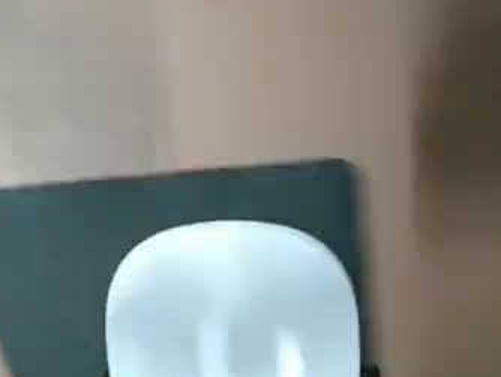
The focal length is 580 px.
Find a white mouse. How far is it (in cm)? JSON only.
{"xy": [234, 319], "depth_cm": 12.8}
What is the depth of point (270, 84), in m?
0.24
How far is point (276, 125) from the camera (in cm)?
24.8
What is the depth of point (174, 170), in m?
0.26
